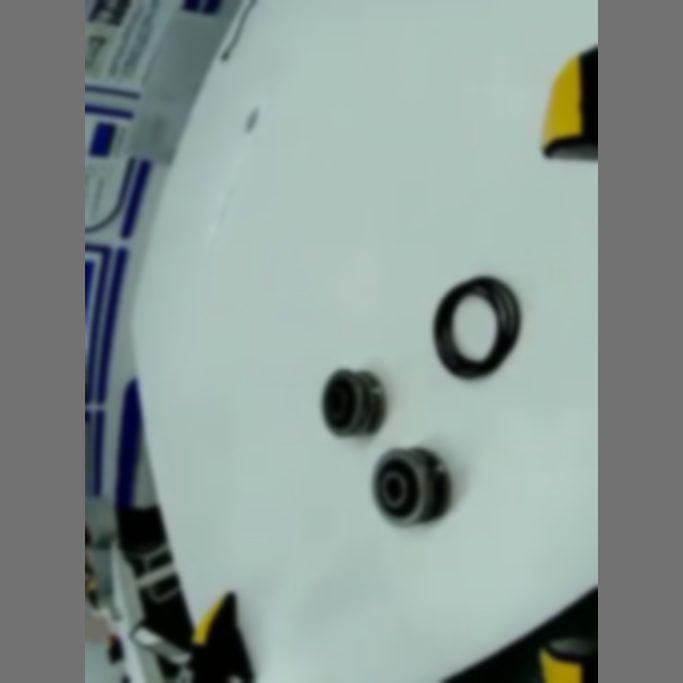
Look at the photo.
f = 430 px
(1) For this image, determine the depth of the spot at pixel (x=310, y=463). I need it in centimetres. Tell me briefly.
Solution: The spot at pixel (x=310, y=463) sits about 31.6 centimetres away.
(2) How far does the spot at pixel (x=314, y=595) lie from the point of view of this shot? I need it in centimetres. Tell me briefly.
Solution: The camera is 29.4 centimetres from the spot at pixel (x=314, y=595).
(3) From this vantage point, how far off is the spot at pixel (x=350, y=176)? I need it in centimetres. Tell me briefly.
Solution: Estimated at 31.4 centimetres.
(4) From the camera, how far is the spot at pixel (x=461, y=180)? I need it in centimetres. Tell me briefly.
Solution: Somewhere near 22.3 centimetres.
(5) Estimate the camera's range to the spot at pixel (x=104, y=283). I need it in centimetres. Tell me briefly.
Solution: The spot at pixel (x=104, y=283) sits about 219.7 centimetres away.
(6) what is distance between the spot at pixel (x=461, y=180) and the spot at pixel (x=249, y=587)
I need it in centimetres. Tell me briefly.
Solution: About 42.0 centimetres apart.
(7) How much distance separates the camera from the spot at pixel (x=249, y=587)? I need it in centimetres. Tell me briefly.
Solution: Depth: 39.2 centimetres.
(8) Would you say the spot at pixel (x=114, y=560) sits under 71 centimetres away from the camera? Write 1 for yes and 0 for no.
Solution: 0
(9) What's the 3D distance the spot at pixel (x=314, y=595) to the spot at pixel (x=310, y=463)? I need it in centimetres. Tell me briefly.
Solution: Roughly 10.7 centimetres.
